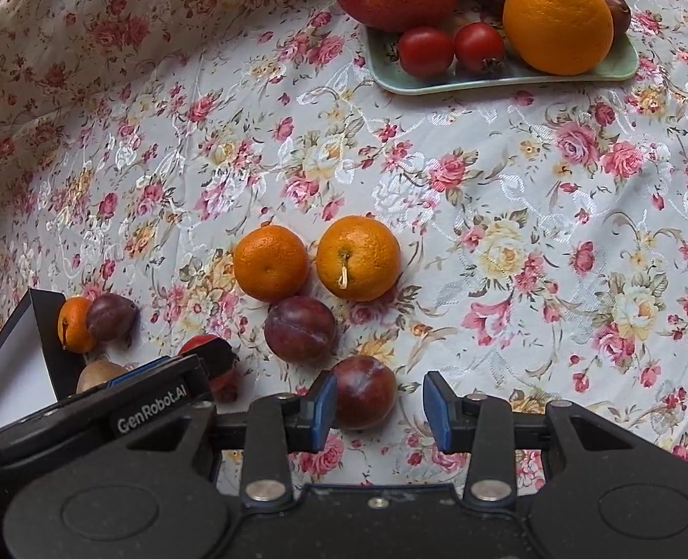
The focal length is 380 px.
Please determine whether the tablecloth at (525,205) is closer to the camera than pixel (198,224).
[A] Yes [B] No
[A]
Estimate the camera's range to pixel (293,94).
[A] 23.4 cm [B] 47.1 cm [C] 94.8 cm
[A]
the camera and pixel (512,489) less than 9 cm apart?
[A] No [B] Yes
[B]
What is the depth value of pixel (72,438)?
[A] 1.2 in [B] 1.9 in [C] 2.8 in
[C]
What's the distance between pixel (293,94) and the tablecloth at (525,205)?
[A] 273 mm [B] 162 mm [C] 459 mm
[B]
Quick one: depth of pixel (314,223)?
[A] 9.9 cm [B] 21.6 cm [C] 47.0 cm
[B]
